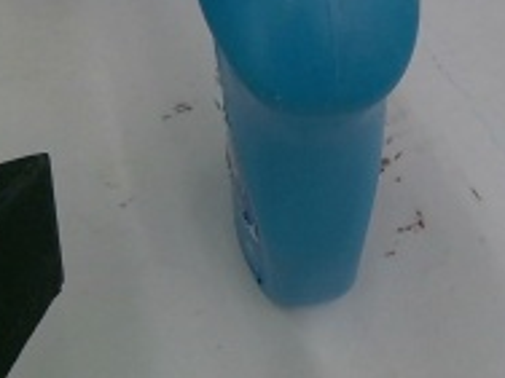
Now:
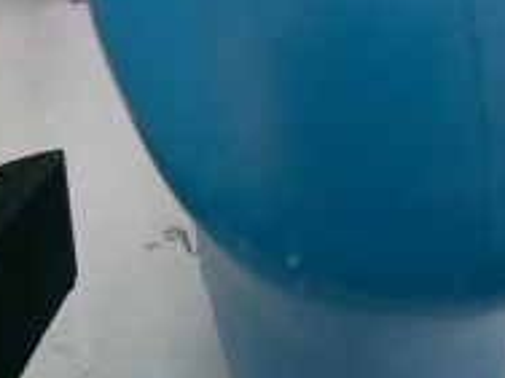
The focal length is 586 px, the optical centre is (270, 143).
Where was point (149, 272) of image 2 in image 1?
[166, 134]
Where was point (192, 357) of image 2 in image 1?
[200, 189]
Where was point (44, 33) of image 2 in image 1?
out of view
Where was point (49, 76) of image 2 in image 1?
out of view
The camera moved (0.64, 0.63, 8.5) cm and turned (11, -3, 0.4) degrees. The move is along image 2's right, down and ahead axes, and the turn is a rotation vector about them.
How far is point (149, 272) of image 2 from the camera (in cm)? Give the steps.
Match in image 1: (166, 134)
Lens distortion: small
Corrected for the turn = (166, 134) rotated by (-11, 3, -0.4) degrees = (196, 248)
Parallax in x = 196 - 149 = 47 px
Pixels from centre = 196 - 270 = -74 px
Depth = (focal length * move right - pixels from centre * move ahead) / parallax = (586 * 0.64 - (-74) * 8.5) / 47 = (375.04 - (-629)) / 47 = 1004.04 / 47 = 21.4 cm
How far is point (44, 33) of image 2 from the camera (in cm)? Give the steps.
Match in image 1: out of view, so can't triangulate
Estimated depth ~ 32.1 cm
